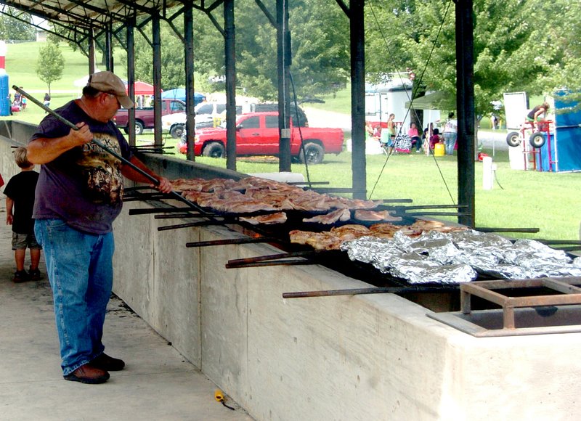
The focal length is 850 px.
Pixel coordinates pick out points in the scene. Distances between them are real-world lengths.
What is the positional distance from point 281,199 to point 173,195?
2.91ft

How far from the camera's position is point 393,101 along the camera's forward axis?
42500 mm

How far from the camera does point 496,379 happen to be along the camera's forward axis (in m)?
2.96

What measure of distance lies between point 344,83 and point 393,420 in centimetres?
5145

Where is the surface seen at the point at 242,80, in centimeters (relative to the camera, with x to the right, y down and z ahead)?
(-265, -714, 4681)

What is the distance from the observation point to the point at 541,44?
3014 centimetres

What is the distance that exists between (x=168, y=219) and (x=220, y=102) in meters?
47.6

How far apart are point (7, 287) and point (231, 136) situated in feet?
27.7

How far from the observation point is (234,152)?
56.3 ft

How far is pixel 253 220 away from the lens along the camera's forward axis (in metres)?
5.97

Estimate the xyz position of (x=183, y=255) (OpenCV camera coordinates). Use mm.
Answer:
(-824, 344, 6574)

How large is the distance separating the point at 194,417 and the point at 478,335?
2.61 metres

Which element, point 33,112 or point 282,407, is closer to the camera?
point 282,407

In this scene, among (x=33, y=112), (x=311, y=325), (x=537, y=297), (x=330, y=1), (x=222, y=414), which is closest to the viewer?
(x=537, y=297)

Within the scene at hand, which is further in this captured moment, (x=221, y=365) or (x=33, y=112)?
(x=33, y=112)

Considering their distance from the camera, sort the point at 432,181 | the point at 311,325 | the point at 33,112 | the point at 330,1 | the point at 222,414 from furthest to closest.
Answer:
the point at 33,112 → the point at 330,1 → the point at 432,181 → the point at 222,414 → the point at 311,325

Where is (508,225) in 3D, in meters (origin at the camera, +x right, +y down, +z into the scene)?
(3.66, 0.25, 14.37)

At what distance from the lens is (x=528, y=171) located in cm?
2602

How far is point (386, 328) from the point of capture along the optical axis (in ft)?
11.3

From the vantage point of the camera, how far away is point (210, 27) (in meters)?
50.8

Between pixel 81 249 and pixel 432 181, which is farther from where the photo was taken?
pixel 432 181

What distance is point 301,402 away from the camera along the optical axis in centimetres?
435

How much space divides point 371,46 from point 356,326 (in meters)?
36.7
